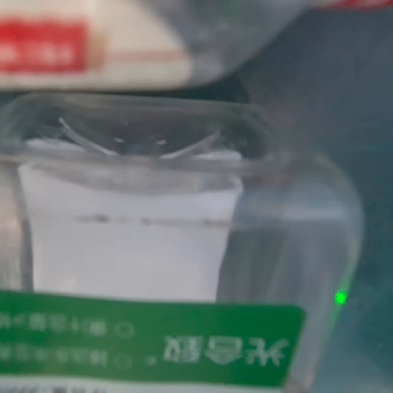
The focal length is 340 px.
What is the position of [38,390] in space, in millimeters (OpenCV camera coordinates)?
(-26, 30, 54)

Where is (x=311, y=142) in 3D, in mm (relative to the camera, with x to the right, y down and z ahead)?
(27, -13, 92)

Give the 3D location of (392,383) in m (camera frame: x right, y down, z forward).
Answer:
(0.066, 0.061, 0.146)

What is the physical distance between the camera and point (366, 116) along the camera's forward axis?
0.303 ft

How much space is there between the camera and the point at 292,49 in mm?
81

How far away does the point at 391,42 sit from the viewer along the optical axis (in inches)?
3.33

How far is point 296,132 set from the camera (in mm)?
90

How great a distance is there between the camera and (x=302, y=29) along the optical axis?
7.9cm

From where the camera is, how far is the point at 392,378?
144mm

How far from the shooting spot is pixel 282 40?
7.9 cm

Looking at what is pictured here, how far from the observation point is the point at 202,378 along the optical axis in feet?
0.192

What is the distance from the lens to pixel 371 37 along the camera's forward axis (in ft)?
0.273
